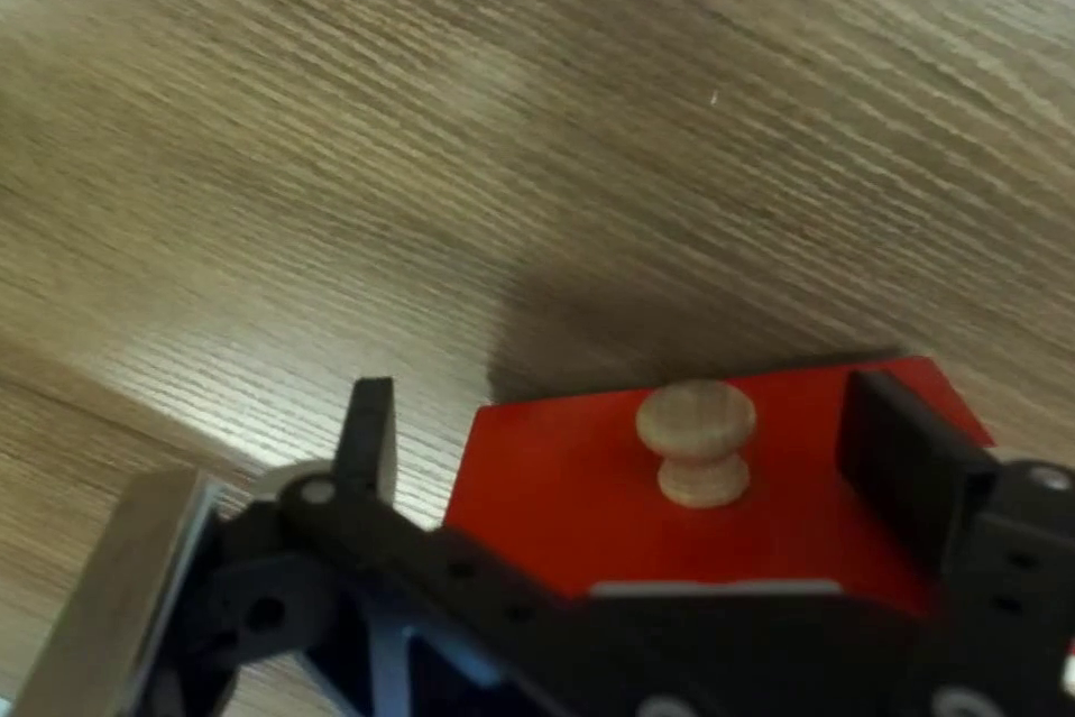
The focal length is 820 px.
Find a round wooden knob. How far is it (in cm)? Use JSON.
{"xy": [699, 412], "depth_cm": 18.0}
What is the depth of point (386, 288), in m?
0.226
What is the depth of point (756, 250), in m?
0.204
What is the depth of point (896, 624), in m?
0.091
